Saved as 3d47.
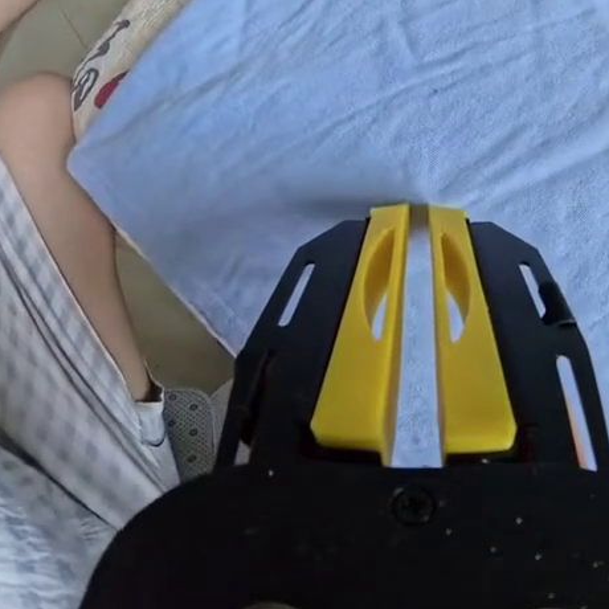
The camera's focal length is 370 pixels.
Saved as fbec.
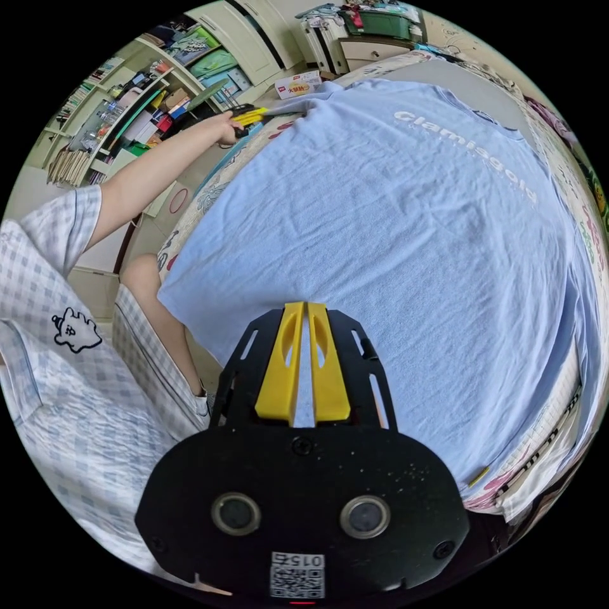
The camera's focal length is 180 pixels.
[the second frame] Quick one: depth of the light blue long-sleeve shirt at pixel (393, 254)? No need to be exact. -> 18 cm
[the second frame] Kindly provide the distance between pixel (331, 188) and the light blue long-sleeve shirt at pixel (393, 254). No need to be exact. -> 12 cm
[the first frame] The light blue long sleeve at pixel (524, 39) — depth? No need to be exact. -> 15 cm
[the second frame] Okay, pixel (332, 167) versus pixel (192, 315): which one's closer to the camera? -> Pixel (332, 167)
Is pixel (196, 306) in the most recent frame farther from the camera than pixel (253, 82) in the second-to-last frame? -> Yes
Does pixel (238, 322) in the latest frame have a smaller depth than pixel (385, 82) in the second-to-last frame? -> No
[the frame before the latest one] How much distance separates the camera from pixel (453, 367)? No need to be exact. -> 7 cm
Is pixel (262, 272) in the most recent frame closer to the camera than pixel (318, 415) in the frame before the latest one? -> No
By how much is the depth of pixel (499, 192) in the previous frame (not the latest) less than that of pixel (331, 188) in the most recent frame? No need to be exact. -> 4 cm
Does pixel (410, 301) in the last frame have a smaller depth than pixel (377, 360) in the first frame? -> No
